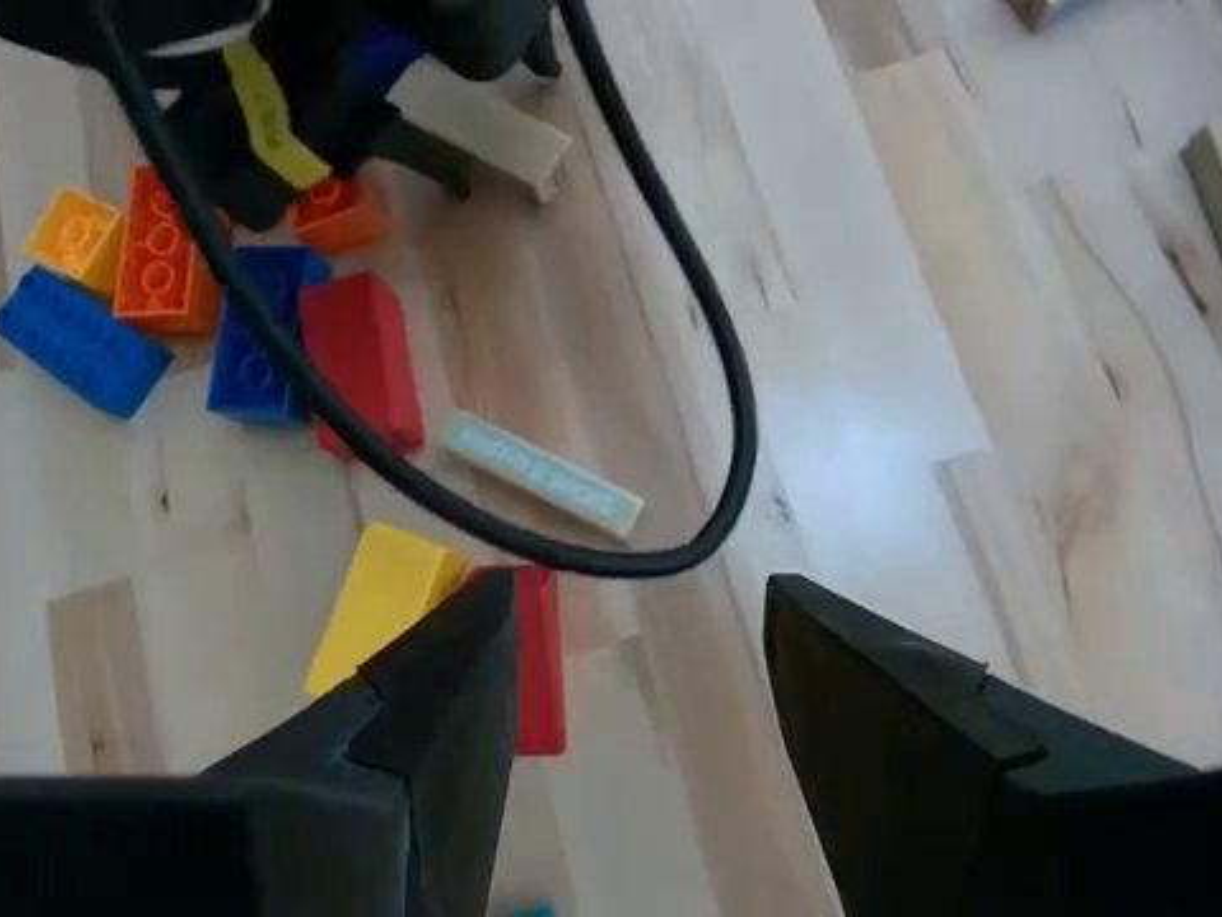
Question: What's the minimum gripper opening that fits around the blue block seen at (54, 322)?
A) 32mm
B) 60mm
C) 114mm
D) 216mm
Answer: A

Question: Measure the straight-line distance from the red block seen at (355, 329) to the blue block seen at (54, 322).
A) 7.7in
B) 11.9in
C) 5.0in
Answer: C

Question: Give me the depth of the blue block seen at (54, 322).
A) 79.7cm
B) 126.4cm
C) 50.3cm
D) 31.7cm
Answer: D

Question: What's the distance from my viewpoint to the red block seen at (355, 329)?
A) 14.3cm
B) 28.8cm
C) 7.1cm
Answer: B

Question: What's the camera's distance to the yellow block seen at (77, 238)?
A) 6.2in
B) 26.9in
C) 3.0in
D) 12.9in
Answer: D

